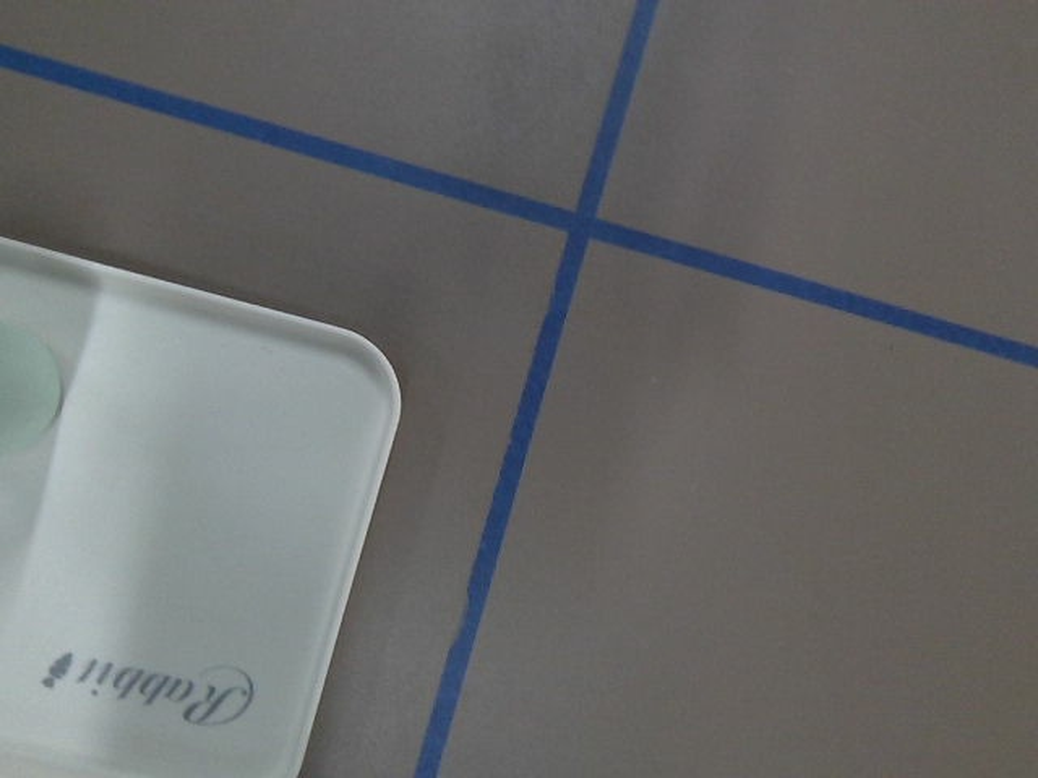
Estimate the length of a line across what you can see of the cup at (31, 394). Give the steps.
Physical span ~ 4.8 cm
Endpoints: (31, 336), (31, 446)
Apparent span = 446 - 336 = 110 px
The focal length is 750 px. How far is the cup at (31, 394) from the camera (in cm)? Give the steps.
Depth = focal length * physical span / apparent span = 750 * 4.8 / 110 = 32.7 cm
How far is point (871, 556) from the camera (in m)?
0.36
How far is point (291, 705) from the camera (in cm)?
33.4
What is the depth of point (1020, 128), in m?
0.38
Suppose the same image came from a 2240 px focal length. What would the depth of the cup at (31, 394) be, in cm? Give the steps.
Depth = focal length * physical span / apparent span = 2240 * 4.8 / 110 = 97.7 cm
